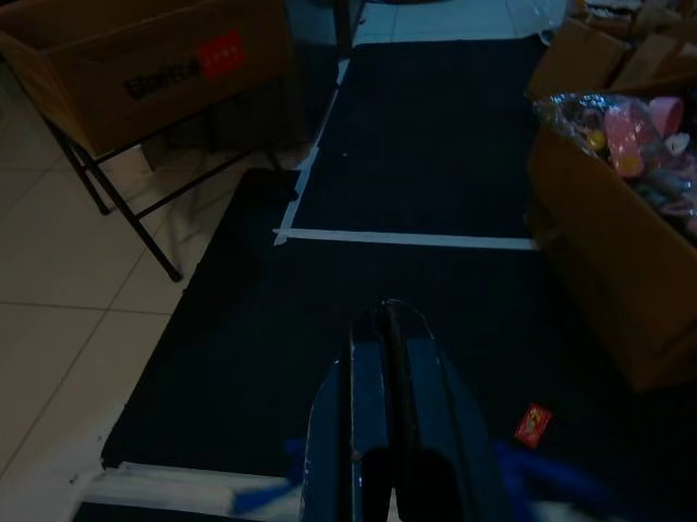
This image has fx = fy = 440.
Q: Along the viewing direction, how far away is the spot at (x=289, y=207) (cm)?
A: 125 centimeters
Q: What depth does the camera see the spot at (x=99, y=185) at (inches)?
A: 56 inches
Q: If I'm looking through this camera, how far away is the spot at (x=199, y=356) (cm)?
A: 94 centimeters
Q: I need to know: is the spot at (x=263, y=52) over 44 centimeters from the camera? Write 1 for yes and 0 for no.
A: 1
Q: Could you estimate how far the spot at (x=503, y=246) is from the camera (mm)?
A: 1067 millimeters
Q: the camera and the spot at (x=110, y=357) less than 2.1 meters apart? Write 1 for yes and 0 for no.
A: 1
